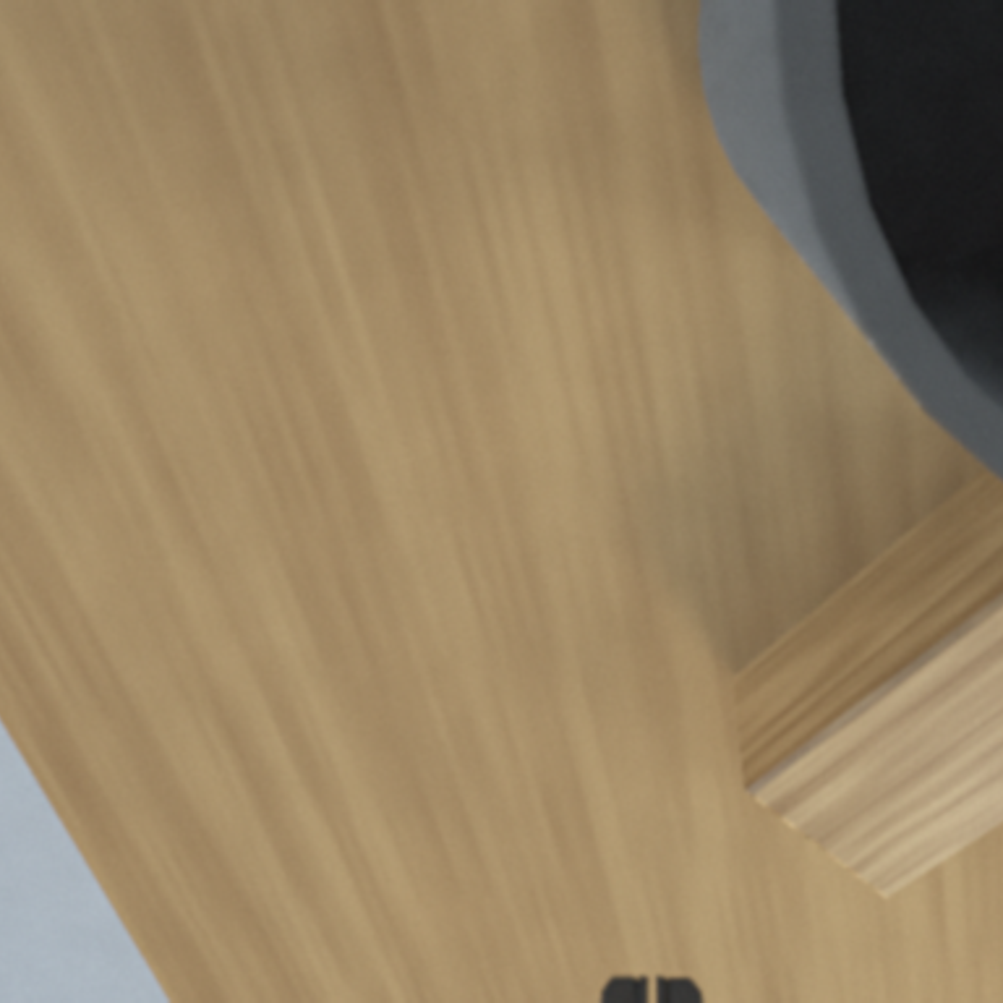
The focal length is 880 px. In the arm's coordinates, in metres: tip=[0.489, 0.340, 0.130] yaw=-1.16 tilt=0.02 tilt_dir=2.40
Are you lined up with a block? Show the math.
Block: pixel (970, 680)
Spot straight below the gripper: (656, 645)
Gap right in the image ≈ 0.050 m
Gap up in the image ≈ 0.017 m, after correcting for the viewing angle (in raw pixels, the point is below the landing spot)
Image right, in the arm's axes = (cos(yaw), sin(yaw)) = (cos(-1.16), sin(-1.16)) = (0.399, -0.917)
Image up, in the arm's axes = (-sin(yaw), cos(yaw)) = (0.917, 0.399)
Move = gap right × image right + gap up × image up = 0.050 × (0.399, -0.917) + 0.017 × (0.917, 0.399) = (0.036, -0.039) m
Goal = tip + move = (0.489, 0.340) + (0.036, -0.039) = (0.525, 0.301) m
Distance to move = √(0.036² + (-0.039)²) = 0.053 m
Lined up (within 0.02 m)? 0.053 ≥ 0.02, so no
